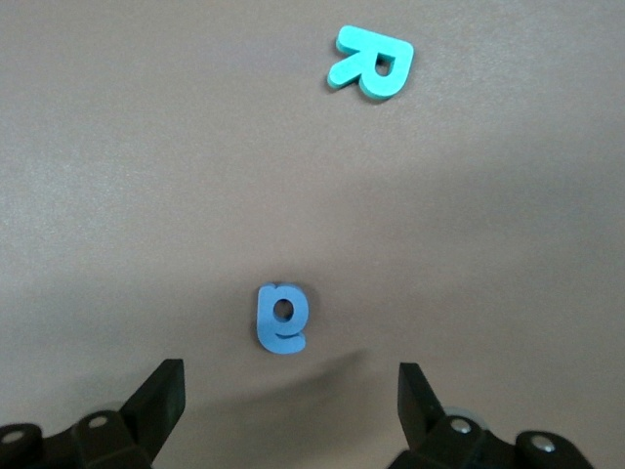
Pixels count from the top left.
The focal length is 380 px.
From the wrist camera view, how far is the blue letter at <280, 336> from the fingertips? around 2.2 cm
